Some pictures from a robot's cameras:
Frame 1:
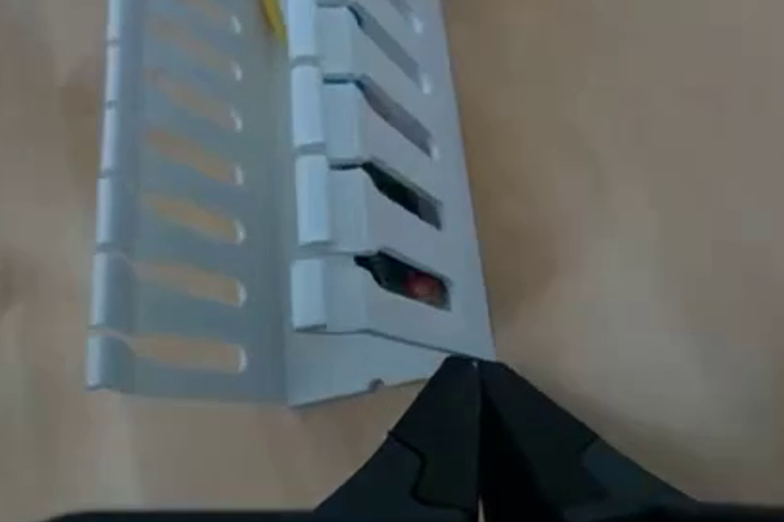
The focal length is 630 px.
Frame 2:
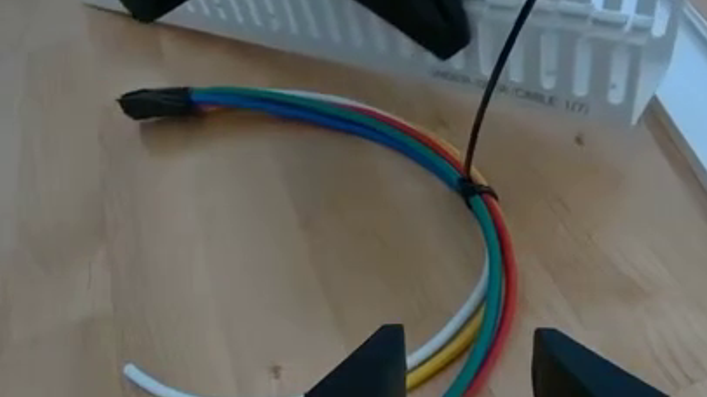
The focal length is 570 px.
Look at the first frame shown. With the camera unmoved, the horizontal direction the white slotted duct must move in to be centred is right.
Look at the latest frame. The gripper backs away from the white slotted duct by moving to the left.
